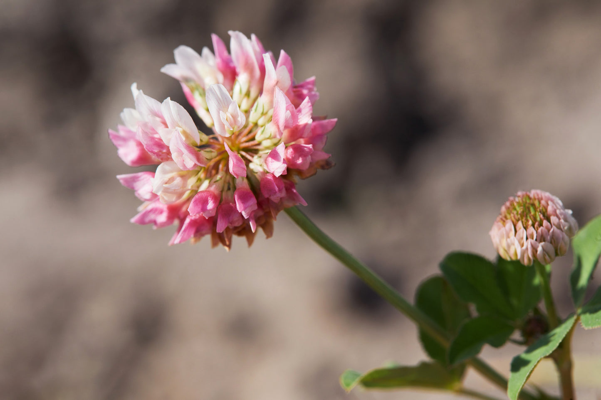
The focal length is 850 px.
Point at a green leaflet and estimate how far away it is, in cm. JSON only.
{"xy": [402, 377], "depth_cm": 9.6}
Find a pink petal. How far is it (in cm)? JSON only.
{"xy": [224, 62], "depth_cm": 9.0}
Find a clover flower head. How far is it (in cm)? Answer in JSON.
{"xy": [226, 153], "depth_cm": 8.4}
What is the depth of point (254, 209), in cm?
8.1
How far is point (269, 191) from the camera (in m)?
0.080
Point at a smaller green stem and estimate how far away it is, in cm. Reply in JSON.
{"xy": [547, 295], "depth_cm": 8.6}
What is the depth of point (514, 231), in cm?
8.3
